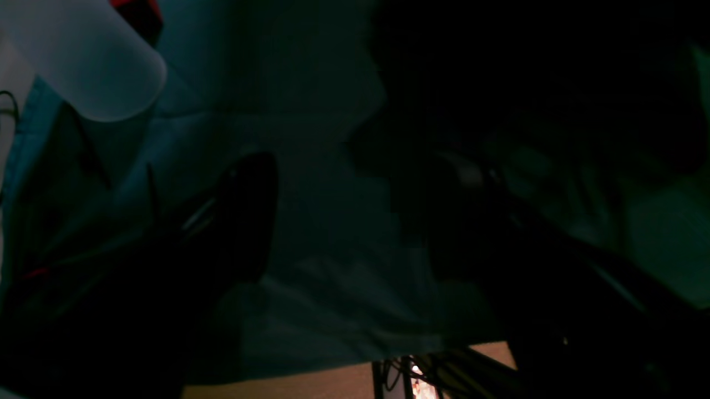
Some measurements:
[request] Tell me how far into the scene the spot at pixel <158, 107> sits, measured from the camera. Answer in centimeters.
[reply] 25.8
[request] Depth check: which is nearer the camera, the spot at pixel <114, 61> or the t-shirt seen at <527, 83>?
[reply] spot at pixel <114, 61>
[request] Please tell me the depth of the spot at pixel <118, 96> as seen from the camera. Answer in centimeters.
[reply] 23.6
